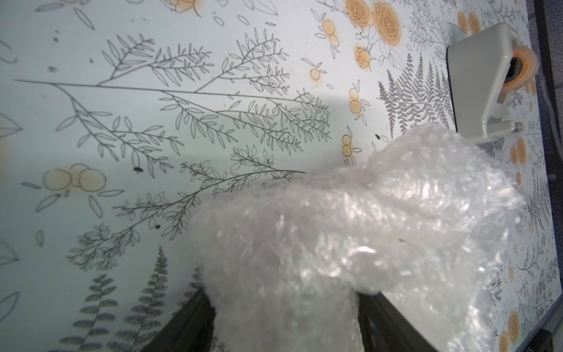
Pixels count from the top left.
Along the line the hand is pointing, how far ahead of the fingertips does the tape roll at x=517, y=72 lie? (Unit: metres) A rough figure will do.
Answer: Roughly 0.17 metres.
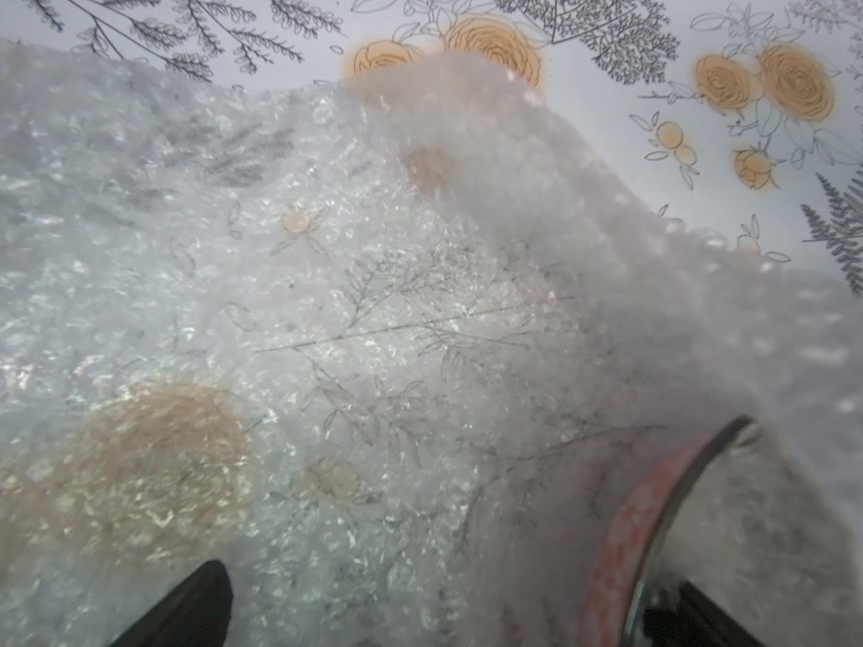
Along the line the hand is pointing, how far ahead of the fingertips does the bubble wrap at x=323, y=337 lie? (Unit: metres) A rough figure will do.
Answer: Roughly 0.05 metres.
